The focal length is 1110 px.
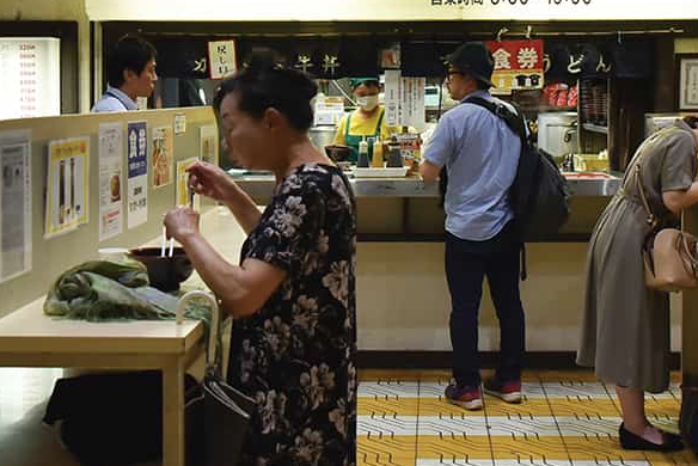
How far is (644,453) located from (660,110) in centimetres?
227

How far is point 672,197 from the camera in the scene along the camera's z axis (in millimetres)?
4523

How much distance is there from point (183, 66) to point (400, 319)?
75.8 inches

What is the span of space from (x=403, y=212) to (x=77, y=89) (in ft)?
6.64

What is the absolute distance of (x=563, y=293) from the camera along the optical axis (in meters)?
6.32

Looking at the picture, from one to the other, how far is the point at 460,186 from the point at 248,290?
321 centimetres

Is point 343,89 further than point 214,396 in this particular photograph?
Yes

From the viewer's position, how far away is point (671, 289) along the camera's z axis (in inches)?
181

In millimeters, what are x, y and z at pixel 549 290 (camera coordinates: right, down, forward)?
(1125, 321, 6317)

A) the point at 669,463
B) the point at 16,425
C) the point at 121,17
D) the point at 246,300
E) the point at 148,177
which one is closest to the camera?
the point at 246,300

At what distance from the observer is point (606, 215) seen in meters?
4.81

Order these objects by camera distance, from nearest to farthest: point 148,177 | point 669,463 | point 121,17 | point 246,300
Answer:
point 246,300 < point 148,177 < point 669,463 < point 121,17

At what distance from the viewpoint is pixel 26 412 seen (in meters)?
3.24

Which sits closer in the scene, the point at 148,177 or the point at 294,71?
the point at 294,71

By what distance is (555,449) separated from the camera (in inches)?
194

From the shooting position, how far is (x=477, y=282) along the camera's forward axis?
18.3 feet

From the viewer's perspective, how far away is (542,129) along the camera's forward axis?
646 centimetres

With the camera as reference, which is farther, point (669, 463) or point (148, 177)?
point (669, 463)

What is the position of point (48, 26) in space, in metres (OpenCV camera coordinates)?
(-1.73, -1.18, 6.28)

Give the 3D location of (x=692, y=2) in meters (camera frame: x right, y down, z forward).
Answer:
(1.88, -1.26, 6.03)

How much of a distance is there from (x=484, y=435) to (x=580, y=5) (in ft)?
8.00

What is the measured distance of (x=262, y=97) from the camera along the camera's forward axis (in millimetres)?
2533

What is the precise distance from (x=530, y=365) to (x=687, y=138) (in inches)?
86.2
